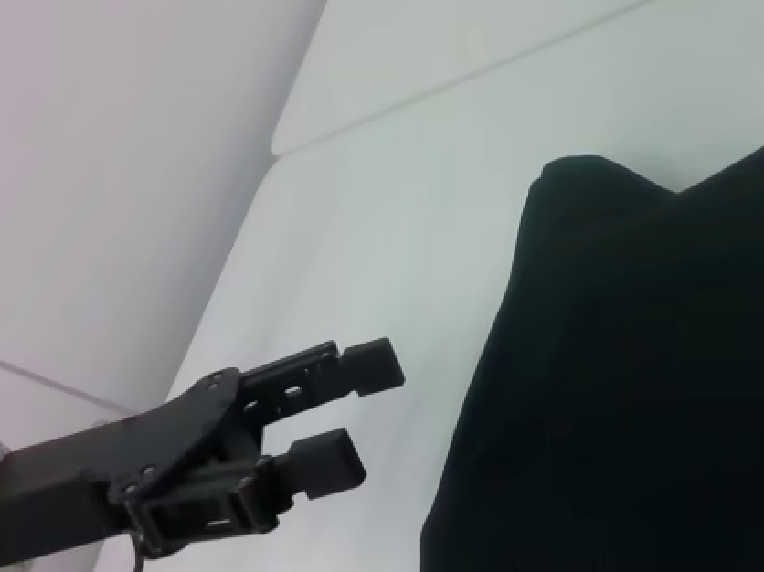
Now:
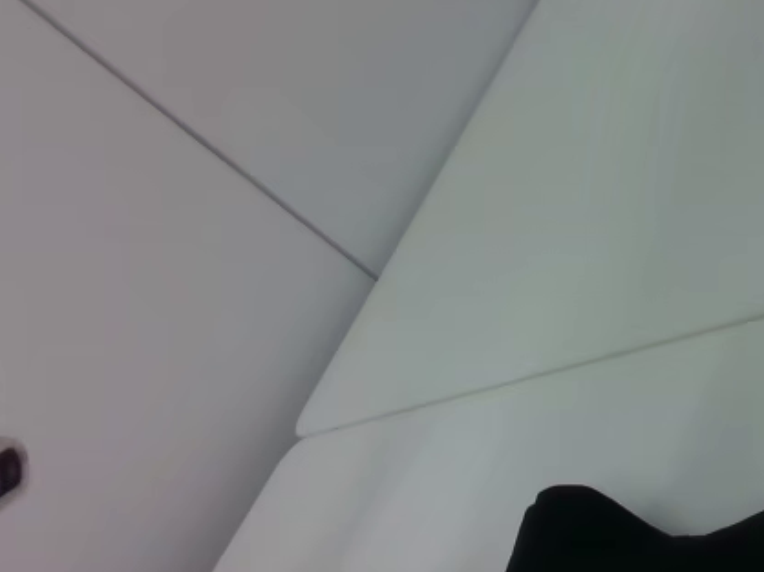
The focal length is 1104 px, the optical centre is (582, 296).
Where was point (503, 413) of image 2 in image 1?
[486, 101]
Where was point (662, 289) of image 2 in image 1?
out of view
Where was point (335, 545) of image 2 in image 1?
[327, 258]
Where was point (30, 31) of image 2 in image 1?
out of view
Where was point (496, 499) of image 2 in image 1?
[487, 191]
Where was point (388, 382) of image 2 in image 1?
[361, 86]
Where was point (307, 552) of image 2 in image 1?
[301, 268]
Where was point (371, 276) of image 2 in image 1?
out of view
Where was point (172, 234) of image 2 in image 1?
out of view
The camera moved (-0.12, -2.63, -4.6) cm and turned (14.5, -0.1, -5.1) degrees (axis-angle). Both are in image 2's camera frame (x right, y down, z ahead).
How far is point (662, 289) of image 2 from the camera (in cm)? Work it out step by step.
In image 1: out of view, so can't triangulate
Depth: about 61.0 cm
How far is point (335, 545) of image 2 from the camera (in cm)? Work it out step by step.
In image 1: (327, 258)
Lens distortion: small
With the camera's turn undone = (327, 258) rotated by (-14.5, 0.1, 5.1) degrees = (316, 518)
Shift in y = 518 - 545 = -27 px
Pixels from centre = 518 - 296 = 222 px
Depth = (focal length * move down - pixels from centre * move ahead) / shift = (1104 * (-2.63) - 222 * (-4.6)) / (-27) = (-2903.52 - (-1021.2)) / (-27) = -1882.32 / (-27) = 69.7 cm
